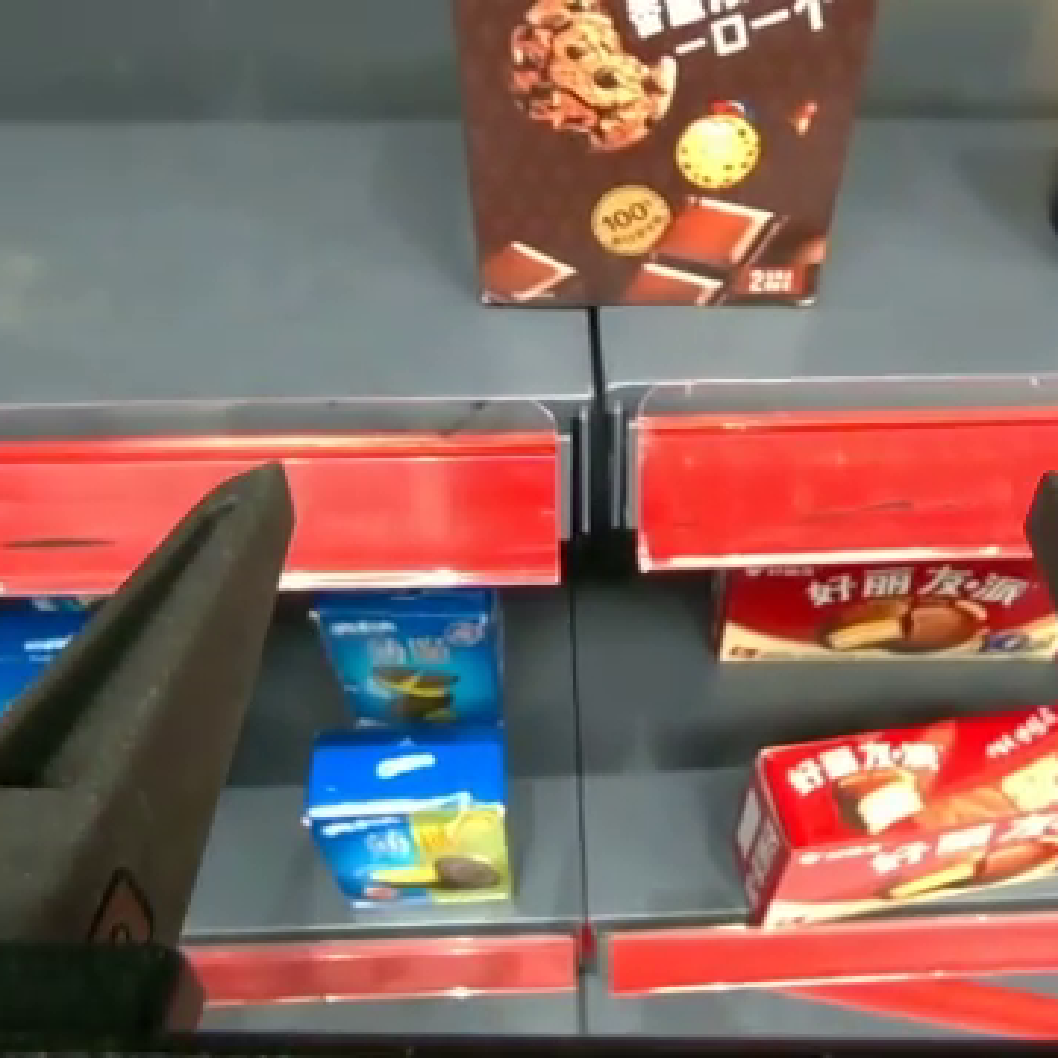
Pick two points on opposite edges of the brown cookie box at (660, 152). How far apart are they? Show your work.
Physical size ≈ 8.4 cm
Edge pixels: (468, 152), (847, 152)
Size in the image = 847 - 468 = 379 px
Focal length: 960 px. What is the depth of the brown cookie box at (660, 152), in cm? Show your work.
Distance = focal length × physical size / size in the image = 960 × 8.4 / 379 = 21.3 cm
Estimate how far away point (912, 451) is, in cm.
22.7
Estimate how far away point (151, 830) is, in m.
0.08
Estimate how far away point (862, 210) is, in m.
0.28
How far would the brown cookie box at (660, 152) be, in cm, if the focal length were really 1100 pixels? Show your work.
Distance = focal length × physical size / size in the image = 1100 × 8.4 / 379 = 24.4 cm
